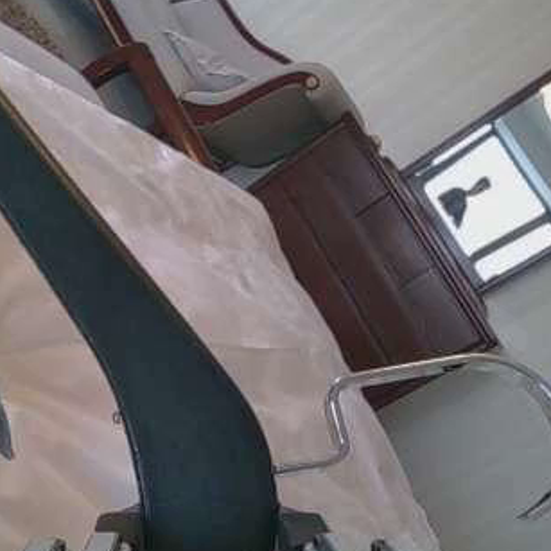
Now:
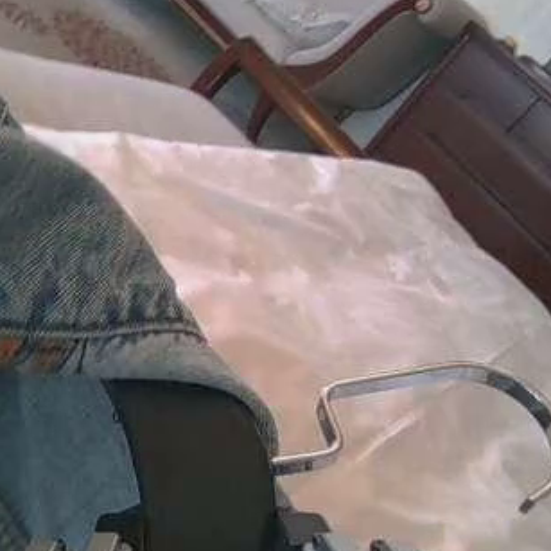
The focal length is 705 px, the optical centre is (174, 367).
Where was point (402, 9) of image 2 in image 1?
[293, 81]
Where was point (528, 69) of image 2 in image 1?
[386, 169]
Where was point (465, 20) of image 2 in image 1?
[343, 109]
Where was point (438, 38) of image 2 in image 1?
[318, 117]
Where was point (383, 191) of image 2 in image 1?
[219, 196]
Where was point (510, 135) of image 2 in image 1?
[359, 219]
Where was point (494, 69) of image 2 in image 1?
[358, 158]
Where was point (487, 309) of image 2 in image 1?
[280, 317]
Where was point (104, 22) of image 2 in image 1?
[24, 8]
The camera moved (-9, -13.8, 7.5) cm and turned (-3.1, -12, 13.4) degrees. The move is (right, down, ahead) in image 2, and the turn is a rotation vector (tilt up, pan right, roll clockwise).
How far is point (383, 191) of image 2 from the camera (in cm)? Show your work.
Same point in image 1: (219, 196)
Lens distortion: small
Corrected for the turn = (219, 196) rotated by (3.1, 12, -13.4) degrees = (324, 126)
Disparity in y = 126 - 191 = -65 px
Pixels from centre = 126 - 367 = -241 px
Depth = (focal length * move down - pixels from centre * move ahead) / disparity = (705 * (-13.8) - (-241) * 7.5) / (-65) = (-9729 - (-1807.5)) / (-65) = -7921.5 / (-65) = 121.9 cm
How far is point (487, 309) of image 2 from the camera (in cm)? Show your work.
Same point in image 1: (280, 317)
Lens distortion: small
Corrected for the turn = (280, 317) rotated by (3.1, 12, -13.4) degrees = (418, 232)
Disparity in y = 232 - 309 = -77 px
Pixels from centre = 232 - 367 = -135 px
Depth = (focal length * move down - pixels from centre * move ahead) / disparity = (705 * (-13.8) - (-135) * 7.5) / (-77) = (-9729 - (-1012.5)) / (-77) = -8716.5 / (-77) = 113.2 cm
